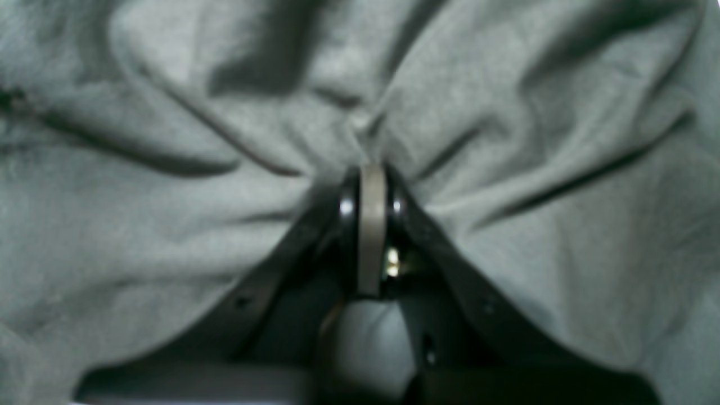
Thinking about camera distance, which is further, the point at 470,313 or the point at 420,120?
the point at 420,120

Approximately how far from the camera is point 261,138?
0.115 m

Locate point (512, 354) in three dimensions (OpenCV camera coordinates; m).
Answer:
(0.025, 0.026, 0.052)

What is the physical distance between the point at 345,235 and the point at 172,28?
99mm

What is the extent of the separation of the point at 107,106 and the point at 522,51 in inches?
6.13

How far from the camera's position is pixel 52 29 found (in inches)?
4.34

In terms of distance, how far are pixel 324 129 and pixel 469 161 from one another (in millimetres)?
57

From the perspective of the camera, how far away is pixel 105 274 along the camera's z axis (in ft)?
0.387

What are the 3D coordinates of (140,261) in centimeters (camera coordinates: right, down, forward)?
(-8.6, 2.1, 11.7)

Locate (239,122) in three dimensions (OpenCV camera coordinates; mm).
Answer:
(-47, -31, 114)

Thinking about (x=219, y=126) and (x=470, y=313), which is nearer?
(x=470, y=313)

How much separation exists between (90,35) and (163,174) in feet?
0.188

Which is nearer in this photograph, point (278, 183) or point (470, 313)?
point (470, 313)

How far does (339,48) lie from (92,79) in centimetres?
9.5

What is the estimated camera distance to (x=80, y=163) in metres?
0.121

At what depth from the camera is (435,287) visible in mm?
75

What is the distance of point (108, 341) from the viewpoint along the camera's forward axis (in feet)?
0.395

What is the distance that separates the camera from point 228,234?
11.6 centimetres

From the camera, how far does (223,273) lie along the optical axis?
113 mm

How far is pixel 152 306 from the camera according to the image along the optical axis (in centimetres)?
11.8
